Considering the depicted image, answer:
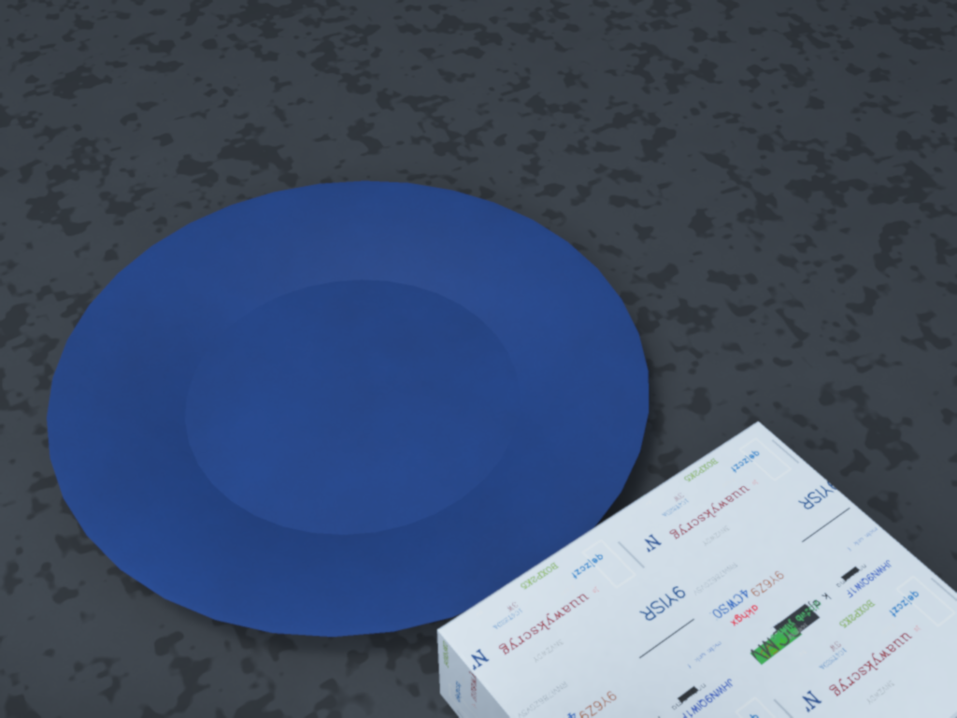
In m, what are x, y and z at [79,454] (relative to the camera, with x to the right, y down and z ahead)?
(-0.130, 0.031, 0.437)

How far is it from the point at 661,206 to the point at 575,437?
13.6cm

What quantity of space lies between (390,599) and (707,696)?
101 millimetres

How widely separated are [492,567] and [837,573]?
102mm

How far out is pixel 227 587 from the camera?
0.403 m

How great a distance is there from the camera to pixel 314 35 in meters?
0.621

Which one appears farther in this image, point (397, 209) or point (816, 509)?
point (397, 209)

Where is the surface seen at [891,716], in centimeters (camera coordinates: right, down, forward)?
(10.8, 9.3, 34.8)

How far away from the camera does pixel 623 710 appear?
13.76 inches

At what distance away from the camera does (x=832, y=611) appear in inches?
14.55

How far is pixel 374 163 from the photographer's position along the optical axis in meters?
0.558

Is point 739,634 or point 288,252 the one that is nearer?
point 739,634

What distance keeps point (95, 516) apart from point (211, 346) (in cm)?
8.7

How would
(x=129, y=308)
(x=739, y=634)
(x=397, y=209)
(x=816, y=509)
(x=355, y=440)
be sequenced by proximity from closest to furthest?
(x=739, y=634), (x=816, y=509), (x=355, y=440), (x=129, y=308), (x=397, y=209)

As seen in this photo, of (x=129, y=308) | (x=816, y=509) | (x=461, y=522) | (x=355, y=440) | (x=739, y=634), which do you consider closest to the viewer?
(x=739, y=634)

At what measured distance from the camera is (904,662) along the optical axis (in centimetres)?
35.9

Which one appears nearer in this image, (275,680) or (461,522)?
(275,680)

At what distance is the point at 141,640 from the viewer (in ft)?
1.333

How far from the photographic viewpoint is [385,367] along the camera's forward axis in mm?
476

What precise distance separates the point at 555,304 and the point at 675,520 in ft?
0.396

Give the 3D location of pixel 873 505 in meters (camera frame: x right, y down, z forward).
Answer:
(0.130, 0.048, 0.440)

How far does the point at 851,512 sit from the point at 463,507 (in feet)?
0.399

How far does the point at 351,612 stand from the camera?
0.396 metres
